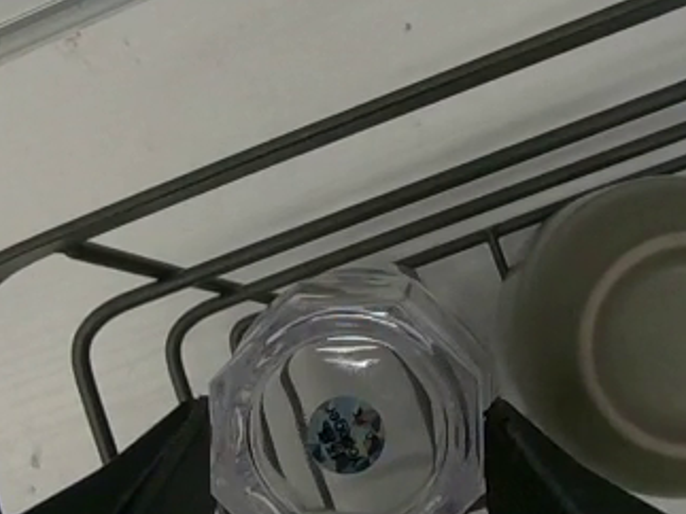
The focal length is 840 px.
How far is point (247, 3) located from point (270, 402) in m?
0.138

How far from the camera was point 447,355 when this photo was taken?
0.135 meters

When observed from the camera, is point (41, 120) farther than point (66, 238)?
Yes

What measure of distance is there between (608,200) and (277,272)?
0.307 feet

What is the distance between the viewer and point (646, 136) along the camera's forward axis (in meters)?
0.218

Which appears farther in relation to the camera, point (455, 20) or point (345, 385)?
point (455, 20)

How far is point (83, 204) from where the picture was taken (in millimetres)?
247

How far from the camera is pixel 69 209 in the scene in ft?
0.812

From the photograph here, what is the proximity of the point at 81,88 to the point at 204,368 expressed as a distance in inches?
3.52

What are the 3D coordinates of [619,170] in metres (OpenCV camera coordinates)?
(0.073, -0.023, 0.220)

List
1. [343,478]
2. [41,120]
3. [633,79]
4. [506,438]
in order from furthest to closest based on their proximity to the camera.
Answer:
[41,120], [633,79], [343,478], [506,438]

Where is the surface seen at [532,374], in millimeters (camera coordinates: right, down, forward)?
(36, 23, 158)

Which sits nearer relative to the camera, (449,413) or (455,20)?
(449,413)

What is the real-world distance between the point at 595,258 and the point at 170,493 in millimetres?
89

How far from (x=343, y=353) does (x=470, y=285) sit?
0.093 meters

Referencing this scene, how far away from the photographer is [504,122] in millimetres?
226

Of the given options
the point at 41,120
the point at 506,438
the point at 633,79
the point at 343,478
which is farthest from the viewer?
the point at 41,120

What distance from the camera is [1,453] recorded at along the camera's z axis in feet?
0.828

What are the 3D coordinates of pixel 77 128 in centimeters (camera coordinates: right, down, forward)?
(-7.8, -3.7, 24.7)

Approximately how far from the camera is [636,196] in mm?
156

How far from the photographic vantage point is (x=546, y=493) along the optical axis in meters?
0.095

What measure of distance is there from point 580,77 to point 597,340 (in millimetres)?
100

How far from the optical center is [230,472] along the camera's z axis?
13.7cm
